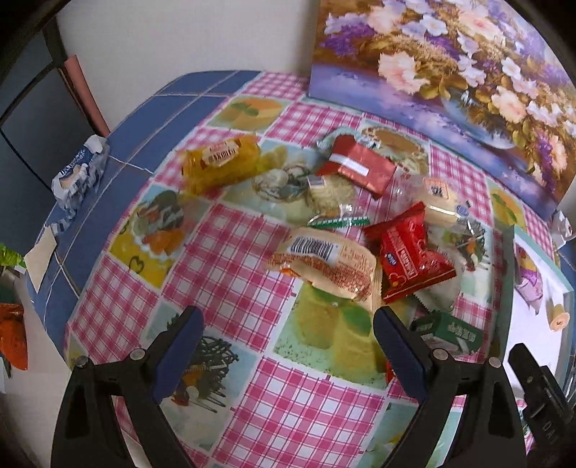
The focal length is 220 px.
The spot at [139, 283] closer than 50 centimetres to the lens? Yes
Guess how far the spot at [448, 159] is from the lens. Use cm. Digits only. 26.8
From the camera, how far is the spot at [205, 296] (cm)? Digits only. 19.9
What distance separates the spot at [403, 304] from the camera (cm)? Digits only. 18.8
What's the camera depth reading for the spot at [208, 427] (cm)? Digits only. 14.4
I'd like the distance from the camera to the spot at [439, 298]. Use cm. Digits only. 17.0
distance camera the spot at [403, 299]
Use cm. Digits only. 18.9
